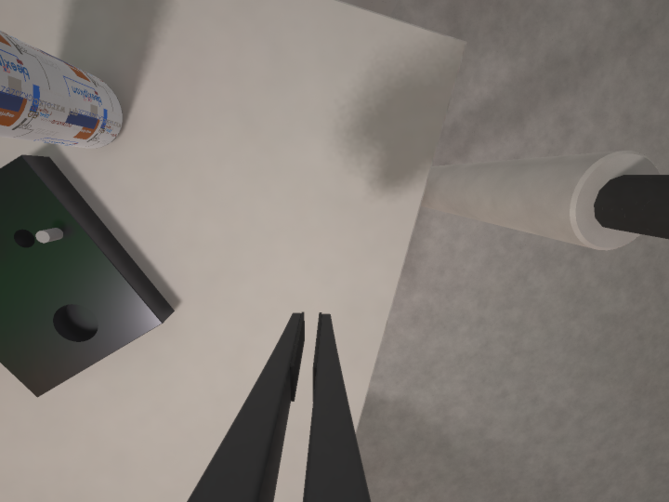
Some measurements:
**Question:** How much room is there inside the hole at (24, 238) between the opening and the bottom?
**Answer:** 0.4 inches

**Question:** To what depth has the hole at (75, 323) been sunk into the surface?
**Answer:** 0.5 inches

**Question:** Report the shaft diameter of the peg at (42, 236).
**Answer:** 0.3 inches

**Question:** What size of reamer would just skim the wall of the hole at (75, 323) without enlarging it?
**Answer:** 1.3 inches

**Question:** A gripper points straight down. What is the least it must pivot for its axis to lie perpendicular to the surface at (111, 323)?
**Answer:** 0°

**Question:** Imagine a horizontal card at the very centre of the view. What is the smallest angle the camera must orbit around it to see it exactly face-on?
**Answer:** 15°

